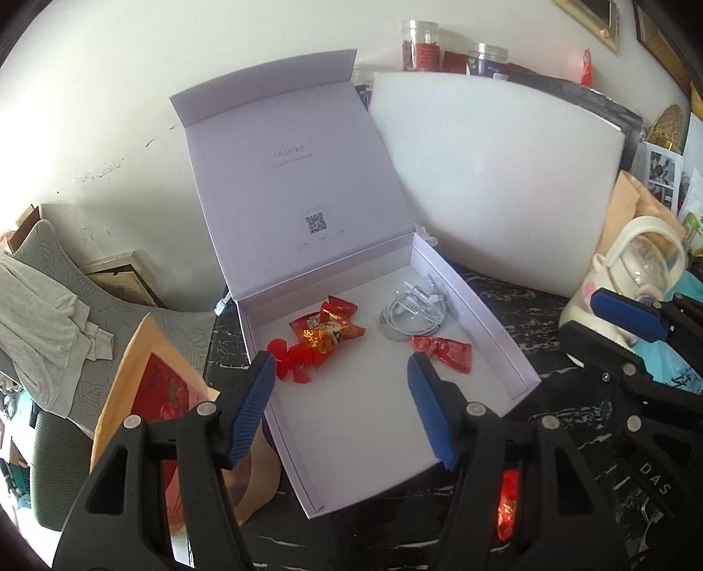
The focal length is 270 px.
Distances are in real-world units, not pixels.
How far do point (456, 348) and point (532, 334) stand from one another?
11.3cm

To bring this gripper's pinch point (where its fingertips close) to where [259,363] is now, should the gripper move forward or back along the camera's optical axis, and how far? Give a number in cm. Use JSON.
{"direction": "back", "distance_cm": 2.8}

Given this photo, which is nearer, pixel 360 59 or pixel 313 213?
pixel 313 213

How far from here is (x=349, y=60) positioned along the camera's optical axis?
9.77 inches

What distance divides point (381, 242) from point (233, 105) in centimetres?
24.5

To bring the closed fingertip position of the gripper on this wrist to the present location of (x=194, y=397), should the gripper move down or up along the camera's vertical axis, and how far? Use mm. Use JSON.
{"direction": "down", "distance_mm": 40}

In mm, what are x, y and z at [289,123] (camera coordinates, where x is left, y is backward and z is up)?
(62, -272, 186)

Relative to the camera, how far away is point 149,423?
0.211 feet

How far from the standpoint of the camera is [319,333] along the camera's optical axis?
25.4 cm

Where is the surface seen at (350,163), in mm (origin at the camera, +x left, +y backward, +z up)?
(-9, -287, 136)

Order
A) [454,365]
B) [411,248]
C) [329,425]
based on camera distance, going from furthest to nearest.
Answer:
1. [411,248]
2. [454,365]
3. [329,425]

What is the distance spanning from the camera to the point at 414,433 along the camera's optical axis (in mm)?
218

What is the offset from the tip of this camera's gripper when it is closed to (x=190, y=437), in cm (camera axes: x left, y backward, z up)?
(4.3, 7.3, -0.9)

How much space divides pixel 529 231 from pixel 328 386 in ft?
0.943

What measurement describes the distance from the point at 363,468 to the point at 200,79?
0.599 meters

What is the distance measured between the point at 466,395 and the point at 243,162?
34.1 cm

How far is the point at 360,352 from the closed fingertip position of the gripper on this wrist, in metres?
0.154

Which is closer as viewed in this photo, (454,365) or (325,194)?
(454,365)

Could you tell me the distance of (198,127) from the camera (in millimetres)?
250

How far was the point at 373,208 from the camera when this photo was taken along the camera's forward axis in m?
0.295

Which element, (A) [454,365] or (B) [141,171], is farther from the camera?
(B) [141,171]

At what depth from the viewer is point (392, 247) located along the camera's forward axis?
0.312 m

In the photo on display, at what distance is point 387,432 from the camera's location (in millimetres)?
222

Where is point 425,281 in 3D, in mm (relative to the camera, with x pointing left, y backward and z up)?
(-96, -303, 1)

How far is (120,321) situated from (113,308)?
0.046 meters

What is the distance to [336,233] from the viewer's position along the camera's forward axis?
287mm

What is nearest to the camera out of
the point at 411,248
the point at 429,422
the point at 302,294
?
the point at 429,422
